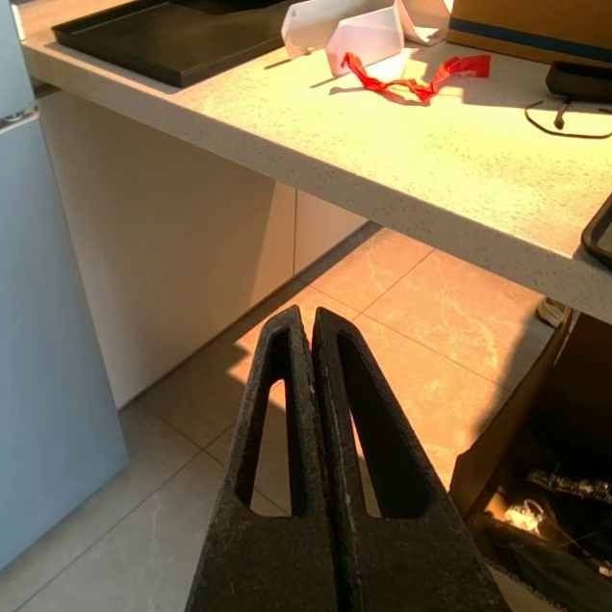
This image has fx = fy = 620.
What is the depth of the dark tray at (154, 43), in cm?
77.4
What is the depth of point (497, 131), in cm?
60.4
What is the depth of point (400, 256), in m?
1.823
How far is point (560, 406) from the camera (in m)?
1.277
